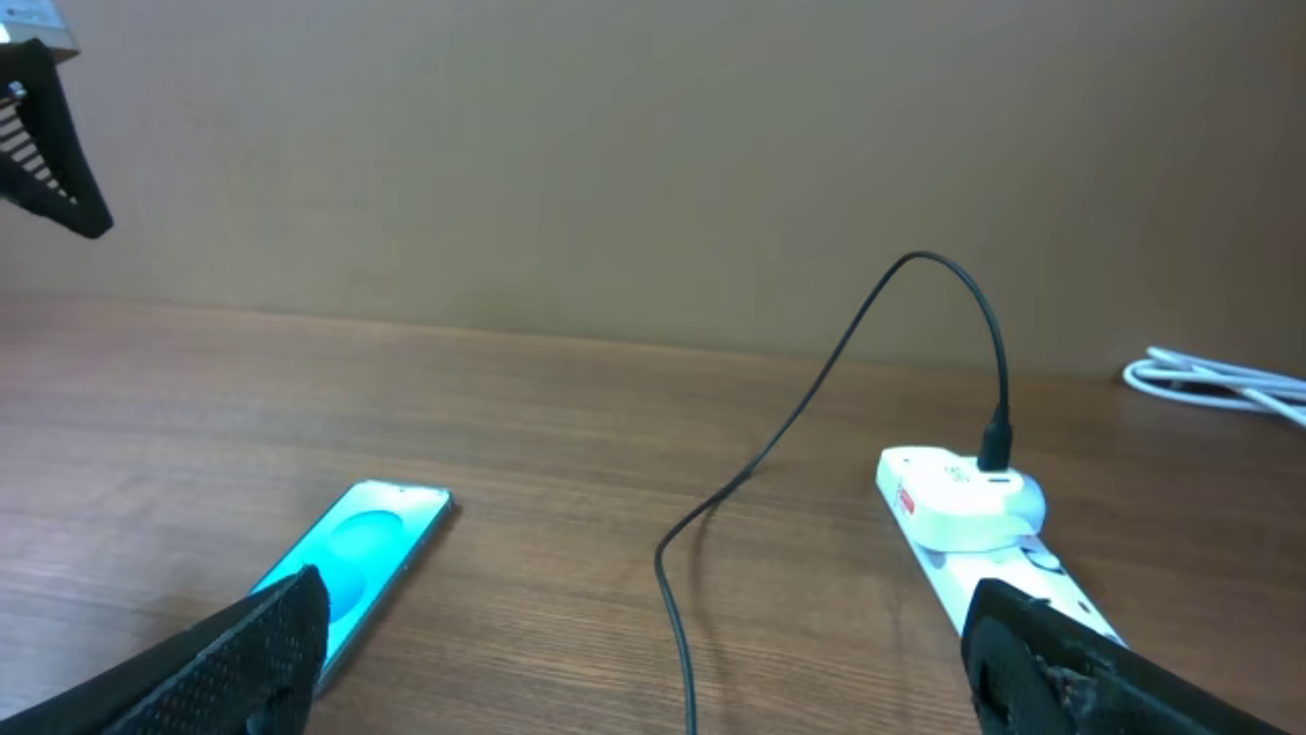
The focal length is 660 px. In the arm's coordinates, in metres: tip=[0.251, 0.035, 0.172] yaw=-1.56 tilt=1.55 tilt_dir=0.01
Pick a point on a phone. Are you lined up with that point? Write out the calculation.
Phone: at (364, 540)
Going straight down, the gripper lands: below the picture
Offset right in the picture ≈ -0.157 m
Offset up in the picture ≈ 0.221 m
Picture right, in the arm's axes = (cos(yaw), sin(yaw)) = (cos(-1.56), sin(-1.56)) = (0.011, -1.000)
Picture up, in the arm's axes = (-sin(yaw), cos(yaw)) = (1.000, 0.011)
Move = offset right · picture right + offset up · picture up = -0.157 · (0.011, -1.000) + 0.221 · (1.000, 0.011) = (0.219, 0.159) m
New position = tip + move = (0.251, 0.035) + (0.219, 0.159) = (0.470, 0.194) m
Distance to move = √(0.219² + 0.159²) = 0.271 m
Lined up (within 0.02 m)? 0.271 ≥ 0.02, so no
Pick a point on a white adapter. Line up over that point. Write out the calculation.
White adapter: at (968, 511)
Going straight down, the gripper lands: below the picture
Offset right in the picture ≈ 0.163 m
Offset up in the picture ≈ 0.199 m
Picture right, in the arm's axes = (cos(yaw), sin(yaw)) = (cos(-1.56), sin(-1.56)) = (0.011, -1.000)
Picture up, in the arm's axes = (-sin(yaw), cos(yaw)) = (1.000, 0.011)
Move = offset right · picture right + offset up · picture up = 0.163 · (0.011, -1.000) + 0.199 · (1.000, 0.011) = (0.201, -0.161) m
New position = tip + move = (0.251, 0.035) + (0.201, -0.161) = (0.452, -0.126) m
Distance to move = √(0.201² + (-0.161)²) = 0.258 m
Lined up before moving (within 0.02 m)? 0.258 ≥ 0.02, so no
